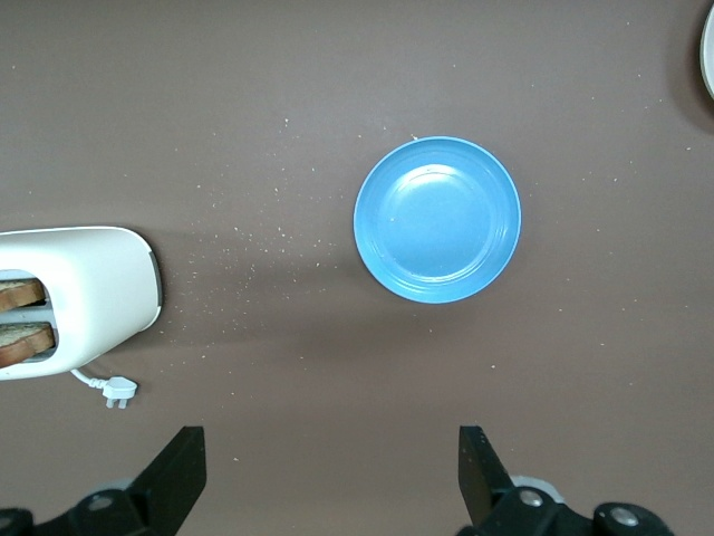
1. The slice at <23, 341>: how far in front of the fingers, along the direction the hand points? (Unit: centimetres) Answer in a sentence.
The slice at <23, 341> lies ahead of the gripper tips, along the gripper axis, by 20.7 cm.
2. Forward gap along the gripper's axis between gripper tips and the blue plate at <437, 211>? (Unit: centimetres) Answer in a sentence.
Looking down the gripper's axis, the fingertips are behind the blue plate by 37.5 cm.
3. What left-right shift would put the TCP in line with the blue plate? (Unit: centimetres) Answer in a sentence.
To be in line with the blue plate, the fingertips should slide 10.3 cm to the right.
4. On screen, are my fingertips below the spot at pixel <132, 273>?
Yes.
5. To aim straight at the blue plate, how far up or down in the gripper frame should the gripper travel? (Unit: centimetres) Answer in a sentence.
In the eye-in-hand camera, the up/down gap between the gripper's aim and the blue plate is 10.4 cm up.
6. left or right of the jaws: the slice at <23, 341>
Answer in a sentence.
To line up with the slice at <23, 341>, the gripper must shift left.
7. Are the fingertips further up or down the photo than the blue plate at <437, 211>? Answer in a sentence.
In the photo, the fingertips appear further down.
